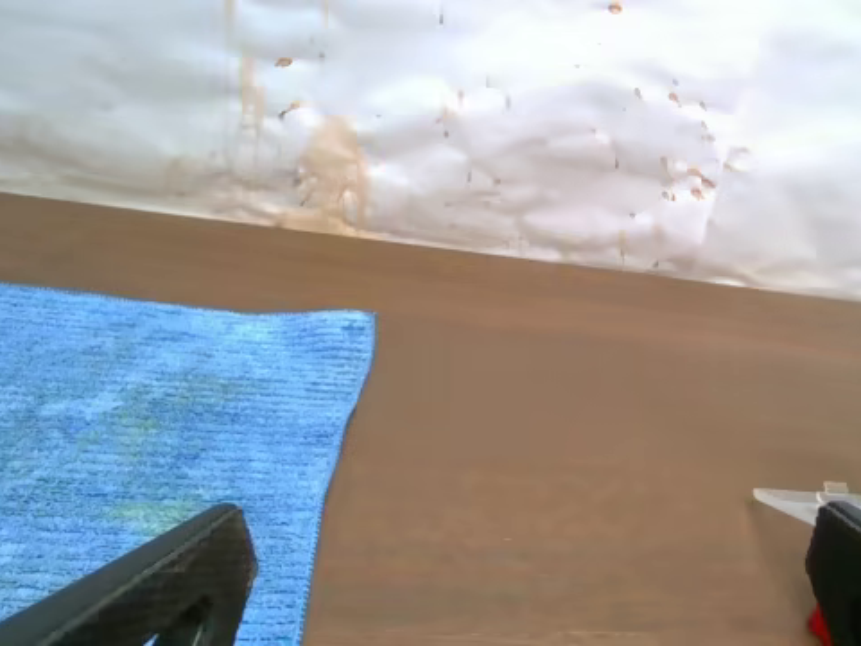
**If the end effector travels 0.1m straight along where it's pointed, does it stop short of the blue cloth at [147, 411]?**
Yes.

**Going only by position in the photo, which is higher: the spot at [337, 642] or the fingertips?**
The fingertips.

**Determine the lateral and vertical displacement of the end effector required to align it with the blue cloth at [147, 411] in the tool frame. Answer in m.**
Left 0.230m and down 0.123m.

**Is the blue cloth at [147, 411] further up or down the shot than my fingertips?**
Up.

